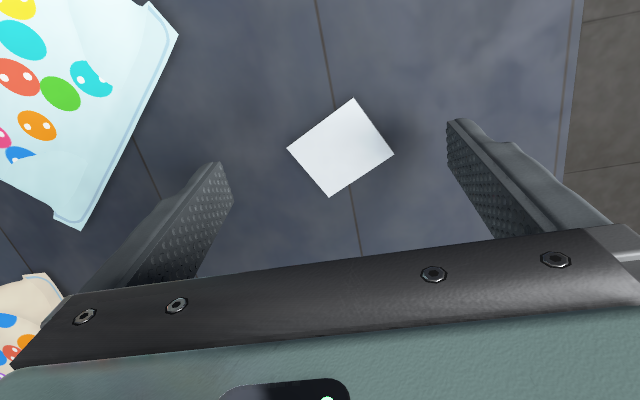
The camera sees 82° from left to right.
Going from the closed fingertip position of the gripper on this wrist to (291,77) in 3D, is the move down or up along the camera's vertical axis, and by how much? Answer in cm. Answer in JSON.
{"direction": "up", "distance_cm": 4.7}

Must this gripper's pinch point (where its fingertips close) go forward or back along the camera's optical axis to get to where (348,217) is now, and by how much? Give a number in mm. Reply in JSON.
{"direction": "forward", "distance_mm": 54}

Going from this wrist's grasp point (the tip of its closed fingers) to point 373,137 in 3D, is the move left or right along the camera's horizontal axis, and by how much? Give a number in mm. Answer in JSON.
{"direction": "right", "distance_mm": 24}

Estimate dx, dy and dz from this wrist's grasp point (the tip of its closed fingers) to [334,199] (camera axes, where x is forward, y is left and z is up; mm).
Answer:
(48, -3, -18)

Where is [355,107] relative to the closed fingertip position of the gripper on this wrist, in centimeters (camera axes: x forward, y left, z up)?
(1.6, -1.3, 3.2)

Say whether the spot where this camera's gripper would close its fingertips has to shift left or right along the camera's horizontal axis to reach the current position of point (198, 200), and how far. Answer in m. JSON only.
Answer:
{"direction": "left", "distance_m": 0.057}

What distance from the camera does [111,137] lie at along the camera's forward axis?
8.54 inches

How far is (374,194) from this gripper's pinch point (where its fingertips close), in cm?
5.5

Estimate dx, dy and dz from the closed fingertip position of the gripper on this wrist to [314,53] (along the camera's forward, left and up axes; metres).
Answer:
(0.007, 0.009, 0.058)

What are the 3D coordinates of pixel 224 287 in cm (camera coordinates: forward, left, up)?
(7.6, 2.0, -1.8)

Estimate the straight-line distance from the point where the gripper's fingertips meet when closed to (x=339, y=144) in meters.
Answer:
0.031

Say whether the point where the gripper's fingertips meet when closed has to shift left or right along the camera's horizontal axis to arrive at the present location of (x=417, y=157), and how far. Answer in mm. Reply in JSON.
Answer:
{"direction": "right", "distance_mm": 51}

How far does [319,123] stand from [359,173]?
3.8 centimetres

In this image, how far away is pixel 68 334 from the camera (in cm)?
7.3

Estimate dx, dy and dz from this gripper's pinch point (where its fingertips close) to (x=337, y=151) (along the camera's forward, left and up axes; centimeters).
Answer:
(2.9, -0.4, 1.0)

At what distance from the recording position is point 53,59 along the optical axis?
19.5cm

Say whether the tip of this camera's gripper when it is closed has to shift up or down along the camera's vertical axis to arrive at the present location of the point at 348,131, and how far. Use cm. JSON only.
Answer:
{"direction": "up", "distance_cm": 2.0}

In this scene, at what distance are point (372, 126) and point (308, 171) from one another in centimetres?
4.6

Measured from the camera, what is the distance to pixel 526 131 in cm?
20.7

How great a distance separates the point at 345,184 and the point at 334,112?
1.75 inches
